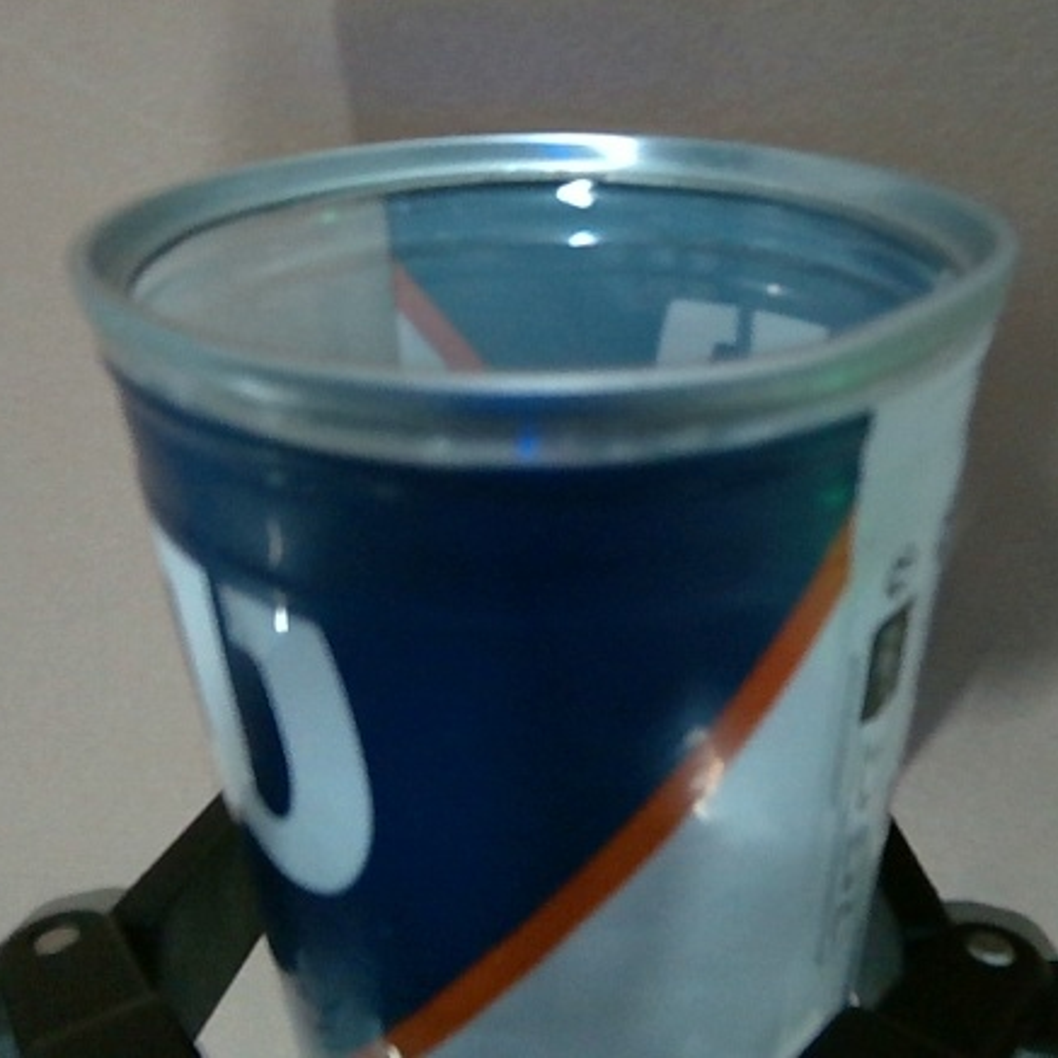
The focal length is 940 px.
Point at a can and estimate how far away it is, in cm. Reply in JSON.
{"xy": [550, 441], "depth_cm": 8.2}
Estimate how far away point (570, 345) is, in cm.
11.9
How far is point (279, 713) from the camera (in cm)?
9.7
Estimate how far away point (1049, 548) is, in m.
0.130
